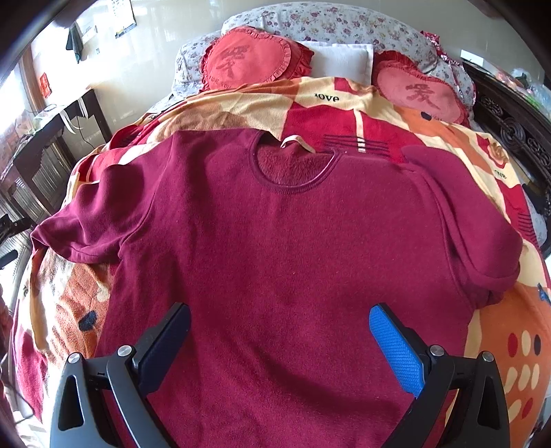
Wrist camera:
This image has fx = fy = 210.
How far into the scene is the spot at (321, 326), counting from the camera?
0.152 m
Estimate the distance from the camera to the spot at (213, 388).
0.132 m
Compute the depth of the spot at (352, 161) in camera coordinates.
0.194 m
Check whether the distance from the camera to the spot at (215, 240) is below 0.3 m. (Y/N)
Y
